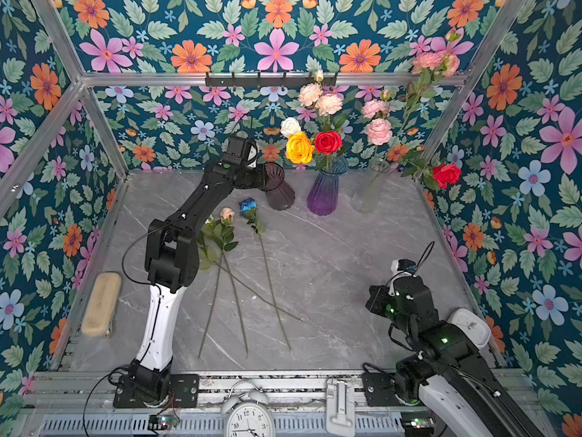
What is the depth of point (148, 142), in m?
1.15
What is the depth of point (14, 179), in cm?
67.3
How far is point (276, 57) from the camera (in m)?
0.91
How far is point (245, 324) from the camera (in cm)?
85.7
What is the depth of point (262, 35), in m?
0.86
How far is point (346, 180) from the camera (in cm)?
120.8
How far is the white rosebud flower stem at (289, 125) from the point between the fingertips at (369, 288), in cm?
47.9
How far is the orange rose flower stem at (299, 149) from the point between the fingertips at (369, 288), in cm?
42.6
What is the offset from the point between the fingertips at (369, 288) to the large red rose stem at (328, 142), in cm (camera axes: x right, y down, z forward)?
-14.1, -36.5, -12.9
